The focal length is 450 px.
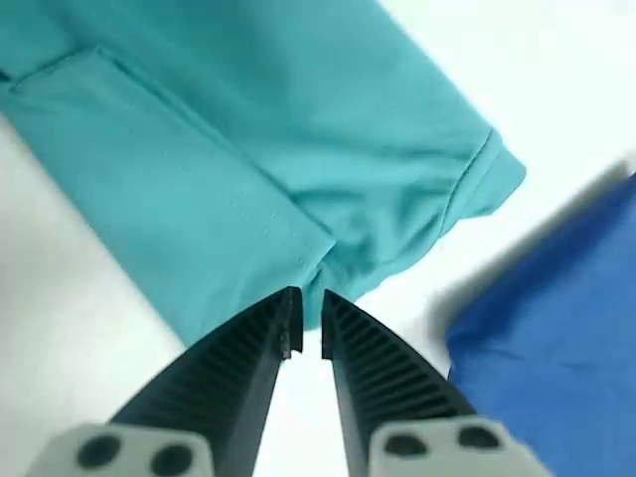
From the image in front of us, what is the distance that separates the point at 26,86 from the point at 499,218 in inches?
7.88

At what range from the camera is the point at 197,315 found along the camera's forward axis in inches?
7.65

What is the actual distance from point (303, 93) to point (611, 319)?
0.560 feet

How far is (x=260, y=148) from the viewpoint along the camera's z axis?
0.182m

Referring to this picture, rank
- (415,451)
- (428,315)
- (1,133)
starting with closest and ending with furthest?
(415,451)
(1,133)
(428,315)

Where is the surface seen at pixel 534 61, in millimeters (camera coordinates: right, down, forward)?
(89, -77, 195)

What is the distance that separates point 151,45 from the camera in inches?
6.78

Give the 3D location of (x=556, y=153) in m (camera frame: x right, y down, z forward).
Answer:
(0.103, -0.039, 0.204)

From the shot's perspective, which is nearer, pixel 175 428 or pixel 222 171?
pixel 175 428

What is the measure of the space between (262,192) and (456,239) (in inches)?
3.59

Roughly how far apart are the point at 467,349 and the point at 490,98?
10.9cm

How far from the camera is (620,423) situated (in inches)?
8.59

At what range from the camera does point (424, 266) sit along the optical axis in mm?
208

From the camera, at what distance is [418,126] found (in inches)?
7.36

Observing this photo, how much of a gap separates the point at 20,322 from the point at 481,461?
0.634ft

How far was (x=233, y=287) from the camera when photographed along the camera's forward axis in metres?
0.192

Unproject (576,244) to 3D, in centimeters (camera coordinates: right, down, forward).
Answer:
(11.1, 0.3, 20.0)

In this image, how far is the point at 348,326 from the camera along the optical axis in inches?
4.53

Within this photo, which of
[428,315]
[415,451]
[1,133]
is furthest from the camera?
[428,315]

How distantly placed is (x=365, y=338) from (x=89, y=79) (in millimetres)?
142

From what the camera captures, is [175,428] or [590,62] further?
[590,62]

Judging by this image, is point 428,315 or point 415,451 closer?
point 415,451

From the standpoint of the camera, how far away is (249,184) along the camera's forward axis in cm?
18.3
